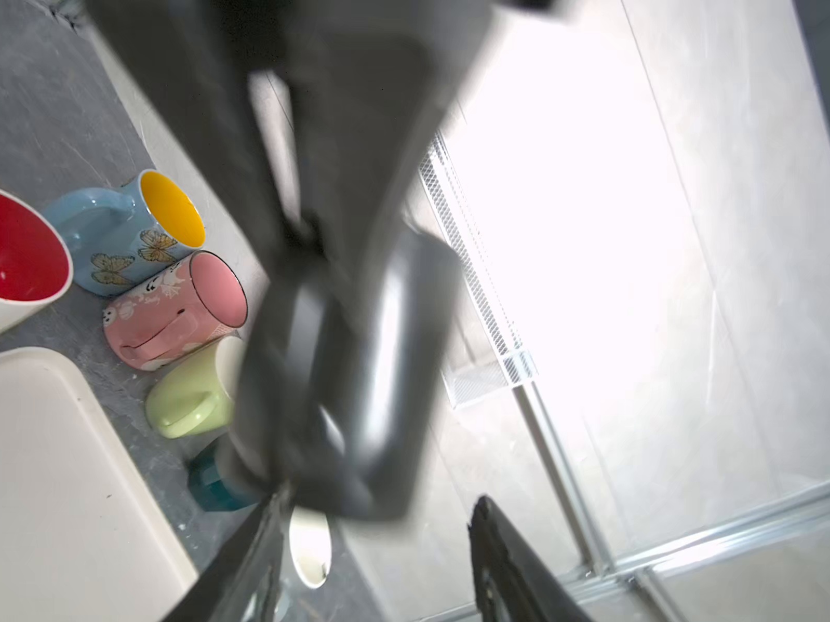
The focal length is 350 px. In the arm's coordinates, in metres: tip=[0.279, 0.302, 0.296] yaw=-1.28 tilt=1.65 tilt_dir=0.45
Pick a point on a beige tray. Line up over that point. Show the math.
Beige tray: pixel (39, 535)
Going straight down, the gripper lands at: (384, 511)
Gap right in the picture ≈ 0.008 m, ignoring height (the point only appears left of the landing spot because of the viewpoint)
Gap up in the picture ≈ 0.117 m, ignoring height (the point only appears below the landing spot because of the viewpoint)
Picture right, in the arm's axes = (cos(yaw), sin(yaw)) = (cos(-1.28), sin(-1.28)) = (0.287, -0.958)
Picture up, in the arm's axes = (-sin(yaw), cos(yaw)) = (0.958, 0.287)
Move = gap right × picture right + gap up × picture up = 0.008 × (0.287, -0.958) + 0.117 × (0.958, 0.287) = (0.114, 0.026) m
Goal = tip + move = (0.279, 0.302) + (0.114, 0.026) = (0.393, 0.328) m
Length of the move = √(0.114² + 0.026²) = 0.117 m
Lined up before the move (within 0.02 m)? 0.117 ≥ 0.02, so no
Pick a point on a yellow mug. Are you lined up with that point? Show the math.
Yellow mug: pixel (191, 401)
Going straight down, the gripper lands at: (384, 511)
Gap right in the picture ≈ -0.003 m
Gap up in the picture ≈ 0.213 m
Picture right, in the arm's axes = (cos(yaw), sin(yaw)) = (cos(-1.28), sin(-1.28)) = (0.287, -0.958)
Picture up, in the arm's axes = (-sin(yaw), cos(yaw)) = (0.958, 0.287)
Move = gap right × picture right + gap up × picture up = -0.003 × (0.287, -0.958) + 0.213 × (0.958, 0.287) = (0.203, 0.064) m
Goal = tip + move = (0.279, 0.302) + (0.203, 0.064) = (0.482, 0.366) m
Length of the move = √(0.203² + 0.064²) = 0.213 m
Lined up (within 0.02 m)? 0.213 ≥ 0.02, so no
